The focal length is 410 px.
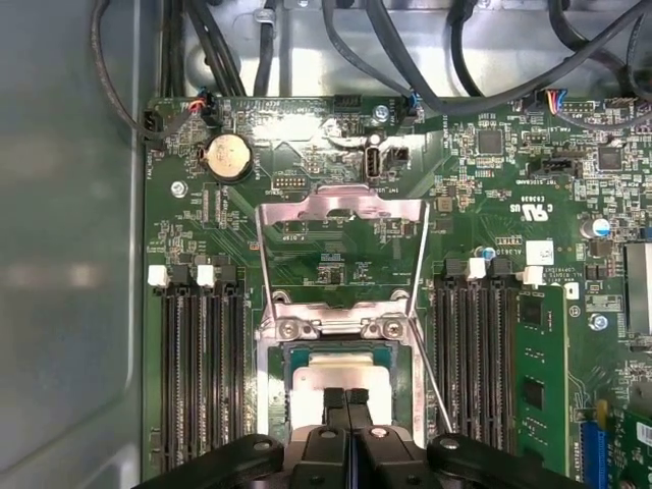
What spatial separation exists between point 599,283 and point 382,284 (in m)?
0.10

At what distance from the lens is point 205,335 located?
7.13 inches

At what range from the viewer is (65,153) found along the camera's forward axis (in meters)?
0.13

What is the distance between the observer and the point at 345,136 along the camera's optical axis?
190 mm

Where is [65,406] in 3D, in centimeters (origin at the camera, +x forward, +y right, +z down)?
(13.2, -8.5, 5.2)

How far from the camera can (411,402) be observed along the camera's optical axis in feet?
0.60

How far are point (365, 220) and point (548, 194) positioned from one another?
88 mm

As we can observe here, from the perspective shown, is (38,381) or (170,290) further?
(170,290)

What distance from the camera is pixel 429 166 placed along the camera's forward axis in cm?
19.0

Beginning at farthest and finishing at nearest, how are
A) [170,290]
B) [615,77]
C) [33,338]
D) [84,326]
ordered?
[615,77]
[170,290]
[84,326]
[33,338]

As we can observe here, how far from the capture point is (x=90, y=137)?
0.483 ft

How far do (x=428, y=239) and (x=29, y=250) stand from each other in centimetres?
15.2

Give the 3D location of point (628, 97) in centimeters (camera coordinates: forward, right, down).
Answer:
(19.8, 15.1, -7.5)

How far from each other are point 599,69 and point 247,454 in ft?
0.78

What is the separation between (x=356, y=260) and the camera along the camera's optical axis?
7.37 inches

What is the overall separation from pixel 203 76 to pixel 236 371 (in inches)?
5.79

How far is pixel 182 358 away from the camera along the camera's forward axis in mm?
183

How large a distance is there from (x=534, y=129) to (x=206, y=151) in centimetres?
15.4

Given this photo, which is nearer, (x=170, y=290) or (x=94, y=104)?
(x=94, y=104)

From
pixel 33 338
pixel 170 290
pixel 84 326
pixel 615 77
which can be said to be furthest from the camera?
pixel 615 77

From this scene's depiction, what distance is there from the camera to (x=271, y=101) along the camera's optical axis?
0.19 m

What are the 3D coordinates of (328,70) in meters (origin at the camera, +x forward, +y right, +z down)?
(0.205, 0.003, -0.091)

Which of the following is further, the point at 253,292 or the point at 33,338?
the point at 253,292
